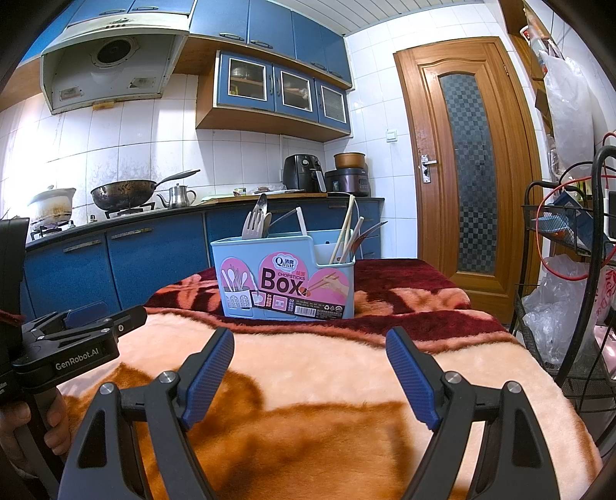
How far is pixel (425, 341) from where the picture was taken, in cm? 21.6cm.
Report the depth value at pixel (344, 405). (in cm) 15.0cm.
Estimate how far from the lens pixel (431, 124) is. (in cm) 111.6cm.
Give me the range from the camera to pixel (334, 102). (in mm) 1455mm.
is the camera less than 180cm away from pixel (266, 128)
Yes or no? Yes.
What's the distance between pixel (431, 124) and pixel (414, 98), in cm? 21.7cm.
